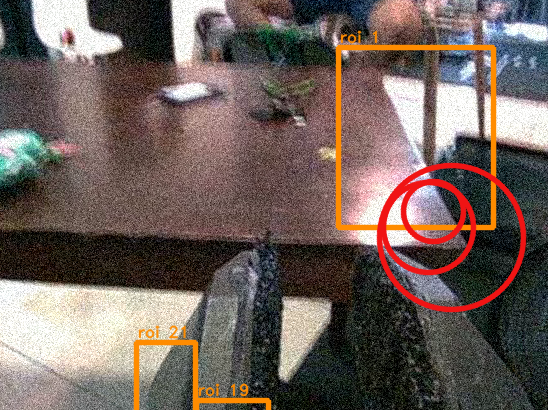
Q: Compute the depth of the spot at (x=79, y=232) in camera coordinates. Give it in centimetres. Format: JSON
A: {"value_cm": 42}
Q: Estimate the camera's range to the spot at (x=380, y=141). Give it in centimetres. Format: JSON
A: {"value_cm": 64}
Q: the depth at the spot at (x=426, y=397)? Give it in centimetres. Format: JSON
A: {"value_cm": 7}
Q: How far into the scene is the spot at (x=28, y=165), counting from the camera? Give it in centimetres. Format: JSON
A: {"value_cm": 51}
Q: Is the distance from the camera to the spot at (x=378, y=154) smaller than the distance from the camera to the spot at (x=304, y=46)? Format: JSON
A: {"value": true}
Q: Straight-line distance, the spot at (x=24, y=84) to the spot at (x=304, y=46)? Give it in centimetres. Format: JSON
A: {"value_cm": 62}
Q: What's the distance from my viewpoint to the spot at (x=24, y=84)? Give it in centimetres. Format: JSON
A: {"value_cm": 88}
